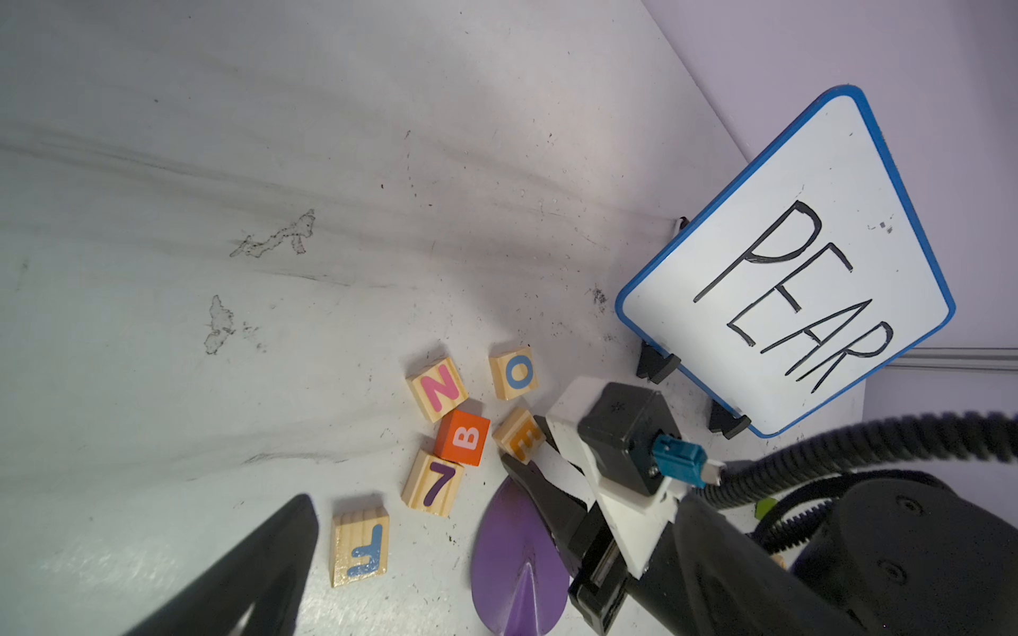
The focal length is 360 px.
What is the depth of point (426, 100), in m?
0.253
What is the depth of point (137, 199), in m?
0.172
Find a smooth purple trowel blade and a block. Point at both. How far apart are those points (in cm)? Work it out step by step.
Smooth purple trowel blade: at (517, 571), depth: about 23.9 cm
Block: at (461, 440), depth: about 23.4 cm
Gap across the image: about 9.2 cm
Depth gap = 23.9 - 23.4 = 0.5 cm
Total distance = sqrt(gap across the image^2 + depth gap^2) = sqrt(9.2^2 + 0.5^2) = 9.2 cm
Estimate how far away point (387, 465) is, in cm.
22.3
